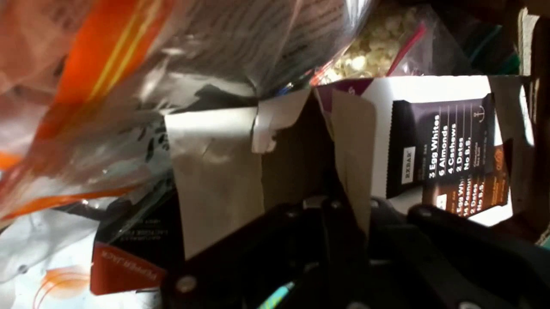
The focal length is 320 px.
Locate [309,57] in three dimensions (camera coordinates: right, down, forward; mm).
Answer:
(20, -61, 197)

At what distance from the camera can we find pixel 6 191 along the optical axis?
0.530ft

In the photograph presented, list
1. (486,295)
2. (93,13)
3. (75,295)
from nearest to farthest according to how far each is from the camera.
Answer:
(486,295) < (93,13) < (75,295)

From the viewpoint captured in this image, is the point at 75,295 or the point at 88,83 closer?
the point at 88,83

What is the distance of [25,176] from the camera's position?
0.533 ft

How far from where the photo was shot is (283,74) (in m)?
0.200

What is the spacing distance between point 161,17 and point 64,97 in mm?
52

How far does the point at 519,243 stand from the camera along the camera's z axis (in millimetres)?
102

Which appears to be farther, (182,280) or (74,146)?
(74,146)

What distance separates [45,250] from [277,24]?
0.312 meters

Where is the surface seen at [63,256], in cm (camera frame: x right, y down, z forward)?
(-21.0, 10.0, 31.1)

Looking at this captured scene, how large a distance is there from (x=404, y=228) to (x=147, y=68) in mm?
123

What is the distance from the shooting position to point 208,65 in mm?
163

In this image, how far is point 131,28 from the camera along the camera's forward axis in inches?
4.64

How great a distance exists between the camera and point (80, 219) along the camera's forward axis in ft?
1.035

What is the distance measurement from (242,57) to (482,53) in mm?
272

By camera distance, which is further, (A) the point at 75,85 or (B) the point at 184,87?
(B) the point at 184,87

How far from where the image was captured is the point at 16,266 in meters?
0.295

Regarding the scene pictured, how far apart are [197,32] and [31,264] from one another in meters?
0.301

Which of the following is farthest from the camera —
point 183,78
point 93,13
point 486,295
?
point 183,78

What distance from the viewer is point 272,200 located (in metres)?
0.175

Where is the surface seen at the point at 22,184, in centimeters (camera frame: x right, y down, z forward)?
(-13.3, 1.5, 16.5)

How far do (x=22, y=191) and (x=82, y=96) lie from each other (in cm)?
8.0
